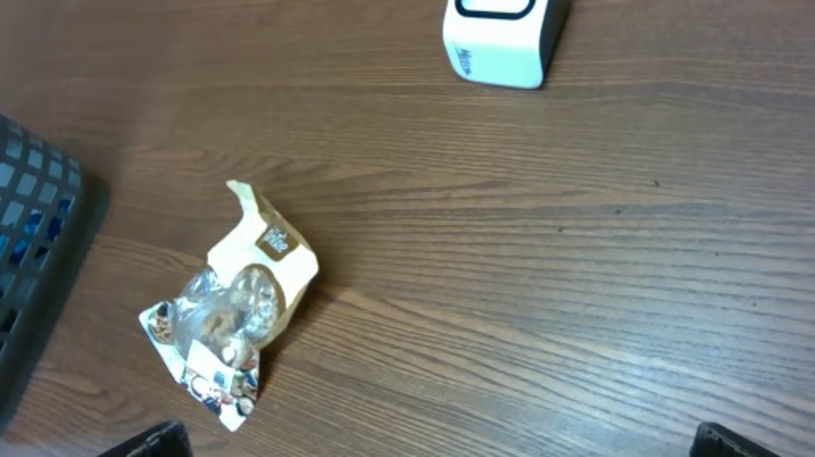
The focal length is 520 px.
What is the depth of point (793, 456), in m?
0.315
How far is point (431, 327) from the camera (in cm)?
43.0
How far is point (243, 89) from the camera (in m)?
0.610
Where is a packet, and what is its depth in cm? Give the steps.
Location: (210, 329)
Edges: (181, 384), (287, 224)
Size in pixels = √((287 − 181)² + (384 − 224)²) = 192 px
Physical size ≈ 17.7 cm
Distance from the camera = focal length × physical size ÷ size in pixels = 520 × 17.7 ÷ 192 = 47.9 cm
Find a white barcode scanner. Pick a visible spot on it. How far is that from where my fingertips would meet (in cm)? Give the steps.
Where the fingertips would meet: at (435, 450), depth ≈ 9.5 cm
White barcode scanner: at (507, 11), depth ≈ 41.5 cm
Ahead = object depth − fingertip depth = 41.5 − 9.5 = 32.0 cm
Right of the fingertips ≈ 5.7 cm
Down from the fingertips ≈ -23.6 cm
Total distance = √(ahead² + right² + down²) = √(32.0² + 5.7² + (-23.6)²) = 40.2 cm
